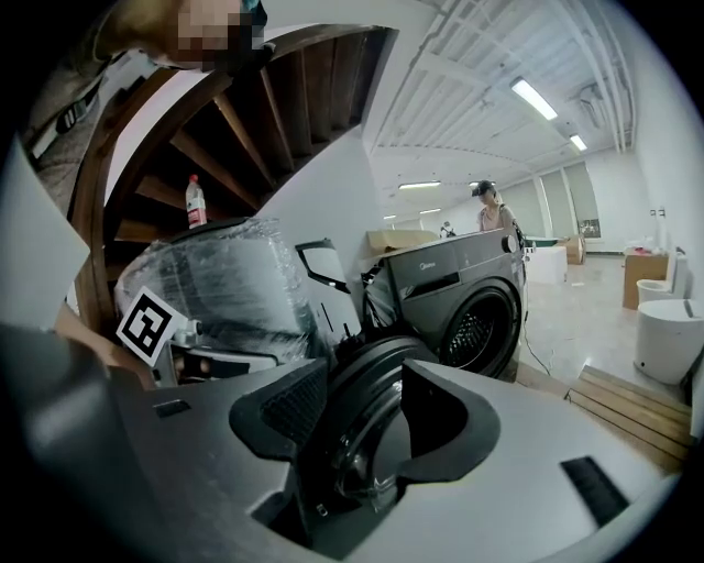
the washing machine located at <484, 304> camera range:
51.7 cm
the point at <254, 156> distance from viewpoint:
94.0 cm
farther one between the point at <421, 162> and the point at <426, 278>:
The point at <421, 162>
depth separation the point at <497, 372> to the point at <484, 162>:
246.7 cm
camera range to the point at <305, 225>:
164.3 cm
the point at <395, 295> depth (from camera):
43.7 cm
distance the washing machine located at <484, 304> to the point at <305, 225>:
165.8 cm
